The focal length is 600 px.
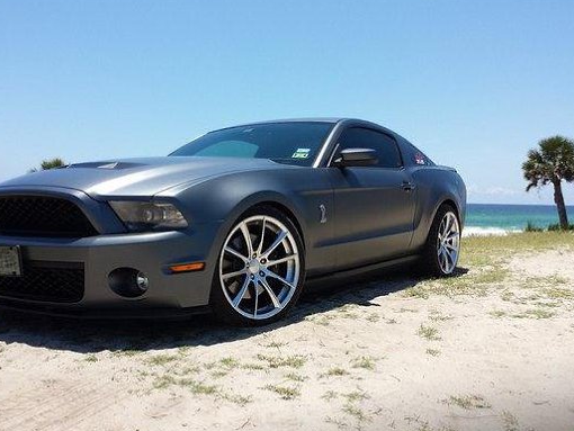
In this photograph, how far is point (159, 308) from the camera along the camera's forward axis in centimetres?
334

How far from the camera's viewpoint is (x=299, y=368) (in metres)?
2.97

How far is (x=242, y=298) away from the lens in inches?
148

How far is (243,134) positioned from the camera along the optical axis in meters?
4.95

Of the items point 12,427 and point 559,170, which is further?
point 559,170

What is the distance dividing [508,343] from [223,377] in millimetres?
1741

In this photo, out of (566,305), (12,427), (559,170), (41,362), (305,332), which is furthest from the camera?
(559,170)

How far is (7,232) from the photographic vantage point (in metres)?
3.62

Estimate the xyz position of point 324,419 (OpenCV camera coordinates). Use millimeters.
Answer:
(149, 806, 2373)

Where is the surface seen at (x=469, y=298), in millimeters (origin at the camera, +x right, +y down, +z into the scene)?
(1466, 668, 4849)

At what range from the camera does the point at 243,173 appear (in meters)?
3.72

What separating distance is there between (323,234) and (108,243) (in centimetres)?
159

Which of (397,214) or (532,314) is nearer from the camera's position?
(532,314)

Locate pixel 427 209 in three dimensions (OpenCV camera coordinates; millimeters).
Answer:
(1312, -53, 5658)

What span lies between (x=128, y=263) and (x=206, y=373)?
0.76m

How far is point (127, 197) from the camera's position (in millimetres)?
3291

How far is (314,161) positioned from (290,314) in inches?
43.6

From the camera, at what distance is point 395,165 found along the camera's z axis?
547 centimetres

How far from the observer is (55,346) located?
3.31 metres

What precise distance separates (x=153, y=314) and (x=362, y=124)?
8.71 feet

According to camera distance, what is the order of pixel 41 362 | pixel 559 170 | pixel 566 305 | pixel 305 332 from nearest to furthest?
pixel 41 362
pixel 305 332
pixel 566 305
pixel 559 170

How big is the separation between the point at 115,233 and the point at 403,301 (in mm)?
2425

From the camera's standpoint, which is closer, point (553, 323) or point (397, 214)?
point (553, 323)
